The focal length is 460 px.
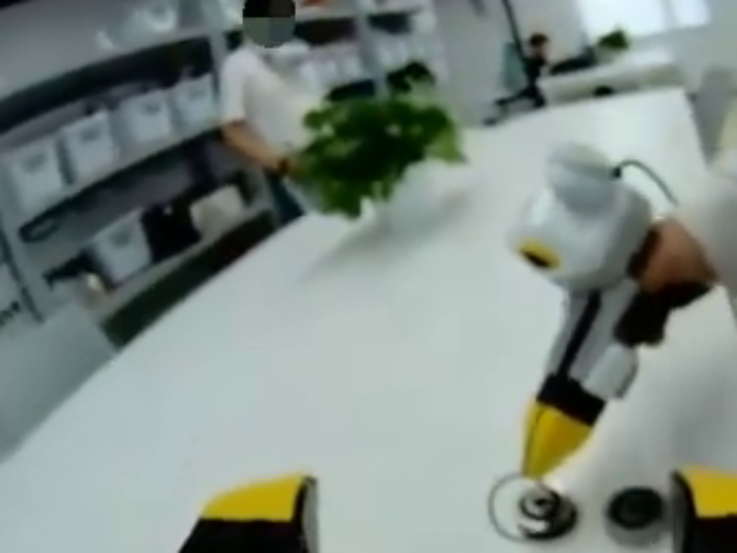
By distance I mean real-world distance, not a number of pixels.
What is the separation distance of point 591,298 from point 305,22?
3.330m

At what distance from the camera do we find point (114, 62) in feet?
6.351

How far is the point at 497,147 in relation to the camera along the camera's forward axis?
139.8 cm

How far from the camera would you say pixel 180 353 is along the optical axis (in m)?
0.848

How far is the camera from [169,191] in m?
2.747

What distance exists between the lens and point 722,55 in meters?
3.342

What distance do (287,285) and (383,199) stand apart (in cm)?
25.9

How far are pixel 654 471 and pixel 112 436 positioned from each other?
74.3 cm

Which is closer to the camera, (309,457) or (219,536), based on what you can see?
(219,536)

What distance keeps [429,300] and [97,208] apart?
2.450 m

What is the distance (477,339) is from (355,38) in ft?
12.066

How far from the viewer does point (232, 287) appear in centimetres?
108.5

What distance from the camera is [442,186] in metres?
1.174

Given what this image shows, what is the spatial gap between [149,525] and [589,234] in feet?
1.706

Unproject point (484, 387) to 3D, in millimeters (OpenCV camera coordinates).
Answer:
(110, 110, 434)

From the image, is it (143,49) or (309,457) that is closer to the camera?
(309,457)

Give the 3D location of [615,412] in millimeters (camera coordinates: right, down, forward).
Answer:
(196, 115, 330)

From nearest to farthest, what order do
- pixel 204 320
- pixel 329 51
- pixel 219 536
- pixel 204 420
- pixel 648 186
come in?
pixel 219 536 < pixel 204 420 < pixel 648 186 < pixel 204 320 < pixel 329 51

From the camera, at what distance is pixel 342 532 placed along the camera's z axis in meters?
0.342

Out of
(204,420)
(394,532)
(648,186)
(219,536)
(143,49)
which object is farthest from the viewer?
(143,49)

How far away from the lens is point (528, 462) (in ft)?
0.817

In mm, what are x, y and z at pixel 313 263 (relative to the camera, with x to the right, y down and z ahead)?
(-119, -28, 1002)

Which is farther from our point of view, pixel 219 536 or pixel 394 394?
pixel 394 394
